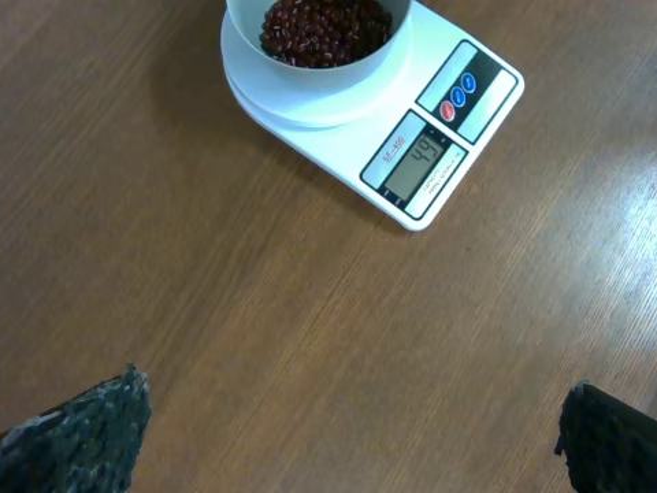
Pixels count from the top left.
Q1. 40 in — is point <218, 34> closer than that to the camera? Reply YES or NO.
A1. YES

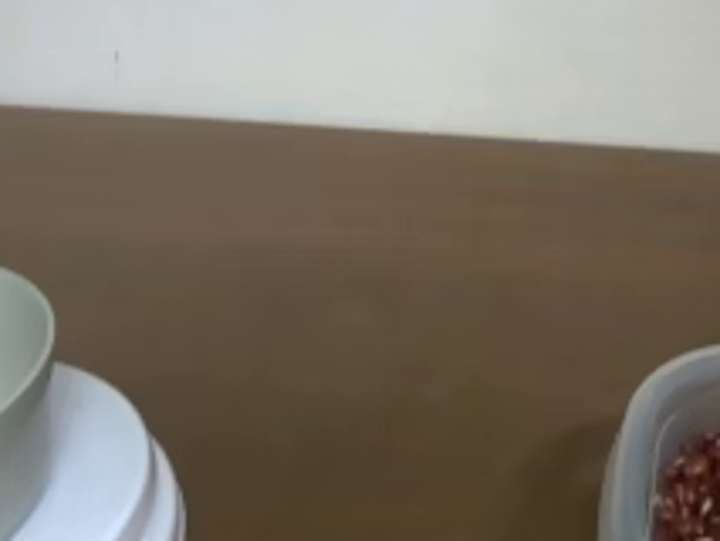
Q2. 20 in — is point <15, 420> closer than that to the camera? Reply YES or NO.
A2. YES

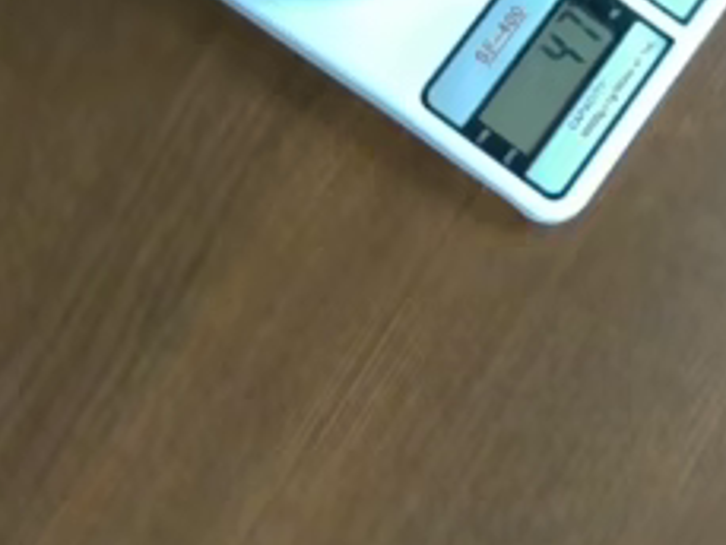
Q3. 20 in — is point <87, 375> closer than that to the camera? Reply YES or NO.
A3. YES

